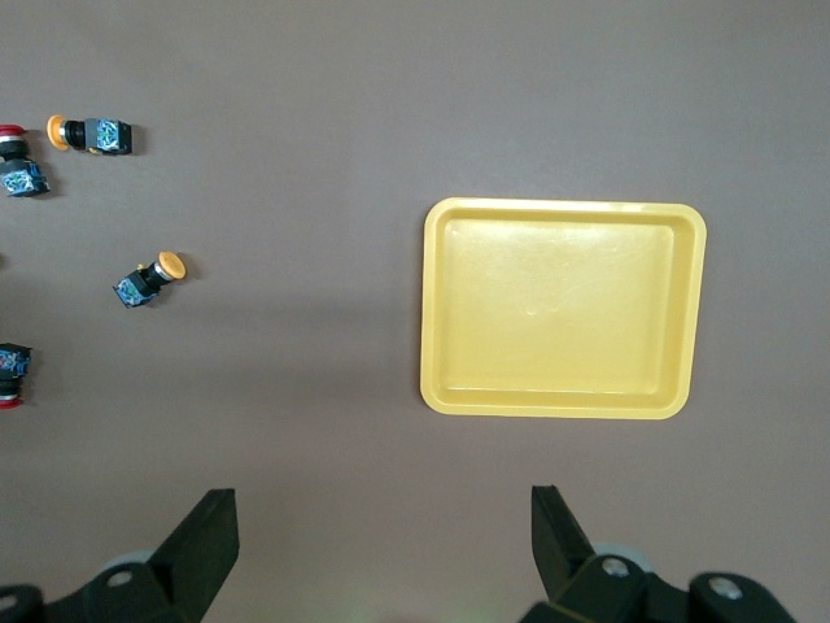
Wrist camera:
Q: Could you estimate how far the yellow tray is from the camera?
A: 24.8 inches
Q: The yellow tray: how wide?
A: 13.0 inches
